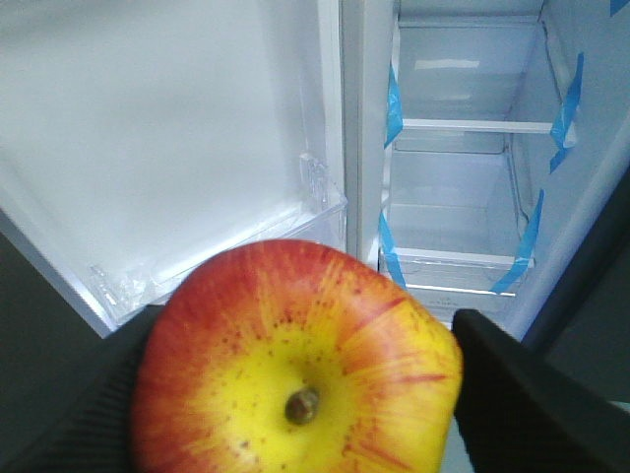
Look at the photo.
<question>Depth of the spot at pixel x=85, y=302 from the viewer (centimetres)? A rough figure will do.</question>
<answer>approx. 50 cm</answer>
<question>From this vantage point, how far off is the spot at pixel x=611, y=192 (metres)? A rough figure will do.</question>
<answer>approx. 0.70 m</answer>
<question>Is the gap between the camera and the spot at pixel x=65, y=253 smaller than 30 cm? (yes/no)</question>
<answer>no</answer>
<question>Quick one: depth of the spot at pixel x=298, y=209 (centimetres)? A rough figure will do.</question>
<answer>approx. 60 cm</answer>
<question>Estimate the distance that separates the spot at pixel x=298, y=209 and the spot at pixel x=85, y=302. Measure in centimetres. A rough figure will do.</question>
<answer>approx. 26 cm</answer>
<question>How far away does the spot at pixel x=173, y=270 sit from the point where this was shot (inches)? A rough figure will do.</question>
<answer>approx. 22 in</answer>
